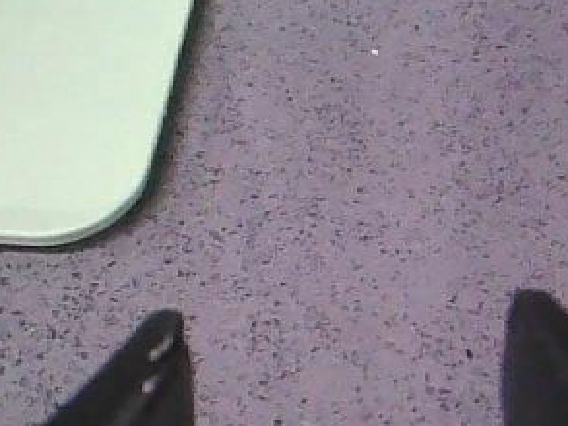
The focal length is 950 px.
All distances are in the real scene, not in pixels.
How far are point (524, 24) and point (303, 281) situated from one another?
164 mm

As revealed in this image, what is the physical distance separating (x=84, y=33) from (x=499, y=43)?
0.593ft

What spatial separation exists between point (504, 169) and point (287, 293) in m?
0.10

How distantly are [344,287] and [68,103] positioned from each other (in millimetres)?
139

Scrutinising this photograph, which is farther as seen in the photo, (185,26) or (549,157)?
(185,26)

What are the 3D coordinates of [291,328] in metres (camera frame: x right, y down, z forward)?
(0.003, 0.039, 0.333)

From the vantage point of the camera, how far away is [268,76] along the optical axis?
0.40 m

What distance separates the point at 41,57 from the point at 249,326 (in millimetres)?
156

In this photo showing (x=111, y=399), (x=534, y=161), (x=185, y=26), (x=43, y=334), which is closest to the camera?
(x=111, y=399)

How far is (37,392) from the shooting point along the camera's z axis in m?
0.32

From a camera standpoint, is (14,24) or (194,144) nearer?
(194,144)

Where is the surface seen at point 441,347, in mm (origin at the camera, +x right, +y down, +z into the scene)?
(53, 45, 327)

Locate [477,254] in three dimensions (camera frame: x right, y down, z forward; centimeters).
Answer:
(7.1, 1.5, 34.7)

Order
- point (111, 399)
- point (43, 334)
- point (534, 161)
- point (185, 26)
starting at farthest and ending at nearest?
1. point (185, 26)
2. point (534, 161)
3. point (43, 334)
4. point (111, 399)

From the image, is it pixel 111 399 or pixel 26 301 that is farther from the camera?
pixel 26 301

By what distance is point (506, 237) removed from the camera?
35.1 centimetres

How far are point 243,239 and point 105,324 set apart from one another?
0.185 ft

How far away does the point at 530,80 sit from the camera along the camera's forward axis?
15.55 inches

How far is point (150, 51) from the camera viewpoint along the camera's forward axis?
407mm

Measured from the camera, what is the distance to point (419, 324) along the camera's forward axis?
33.2 centimetres

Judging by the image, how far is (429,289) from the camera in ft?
1.11

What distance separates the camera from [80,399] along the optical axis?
9.4cm

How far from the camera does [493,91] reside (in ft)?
1.29
